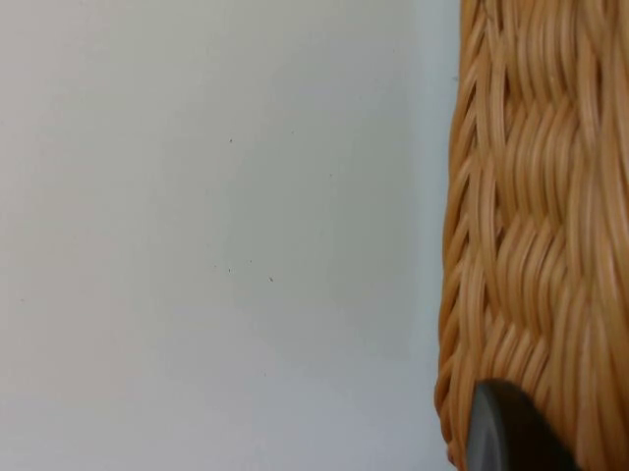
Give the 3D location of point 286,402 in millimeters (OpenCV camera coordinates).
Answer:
(-16, 79, 303)

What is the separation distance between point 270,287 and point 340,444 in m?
0.091

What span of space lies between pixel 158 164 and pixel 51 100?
0.051 m

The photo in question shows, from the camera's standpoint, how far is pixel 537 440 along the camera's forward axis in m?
0.090

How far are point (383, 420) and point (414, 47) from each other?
0.696 ft

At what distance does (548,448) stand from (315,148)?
24.6cm

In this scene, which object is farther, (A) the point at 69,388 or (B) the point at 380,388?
(B) the point at 380,388

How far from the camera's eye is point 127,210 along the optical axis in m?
0.273

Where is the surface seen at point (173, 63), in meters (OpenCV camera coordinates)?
(-0.068, -0.086, 0.286)

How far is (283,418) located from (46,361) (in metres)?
0.114

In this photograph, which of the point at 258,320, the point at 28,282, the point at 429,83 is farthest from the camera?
the point at 429,83

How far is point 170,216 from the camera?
28.1cm

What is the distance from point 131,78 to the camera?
0.907 ft

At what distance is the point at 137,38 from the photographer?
0.914ft

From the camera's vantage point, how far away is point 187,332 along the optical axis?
28.2cm

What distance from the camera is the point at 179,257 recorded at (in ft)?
0.926

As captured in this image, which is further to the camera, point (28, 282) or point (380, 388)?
point (380, 388)

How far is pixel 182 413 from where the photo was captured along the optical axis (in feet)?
0.916

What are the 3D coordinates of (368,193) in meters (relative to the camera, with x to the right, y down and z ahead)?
(0.028, -0.029, 0.331)

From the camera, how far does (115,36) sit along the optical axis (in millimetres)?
274

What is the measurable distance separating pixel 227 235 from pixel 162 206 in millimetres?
34

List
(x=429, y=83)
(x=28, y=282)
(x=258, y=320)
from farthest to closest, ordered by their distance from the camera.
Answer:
(x=429, y=83) > (x=258, y=320) > (x=28, y=282)

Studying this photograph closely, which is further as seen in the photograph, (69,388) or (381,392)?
(381,392)
